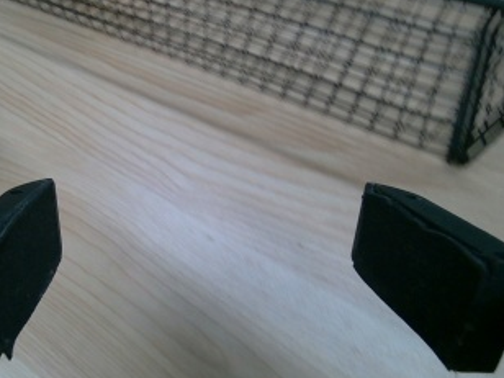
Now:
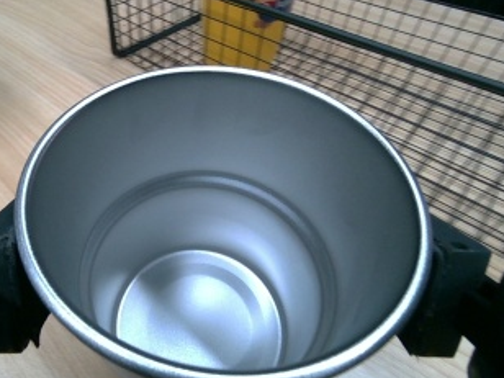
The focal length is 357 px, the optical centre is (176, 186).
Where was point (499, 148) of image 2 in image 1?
[338, 24]
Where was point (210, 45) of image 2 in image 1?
out of view
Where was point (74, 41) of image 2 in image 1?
out of view
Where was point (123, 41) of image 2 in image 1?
out of view
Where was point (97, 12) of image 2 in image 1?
out of view
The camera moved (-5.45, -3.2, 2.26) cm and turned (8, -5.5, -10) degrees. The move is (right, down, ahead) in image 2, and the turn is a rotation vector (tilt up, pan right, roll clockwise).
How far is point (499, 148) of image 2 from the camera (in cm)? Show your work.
In image 1: (338, 24)
Lens distortion: small
With the camera's turn undone = (338, 24) rotated by (-8, 5.5, 10) degrees = (394, 107)
Shift in x = 394 - 499 = -105 px
Pixels from centre = 394 - 176 = 218 px
Depth = (focal length * move right - pixels from centre * move ahead) / shift = (357 * (-5.45) - 218 * 2.26) / (-105) = (-1945.65 - 492.68) / (-105) = -2438.33 / (-105) = 23.2 cm
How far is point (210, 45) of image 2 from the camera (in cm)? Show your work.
In image 1: out of view, so can't triangulate
Estimated depth: about 27.8 cm
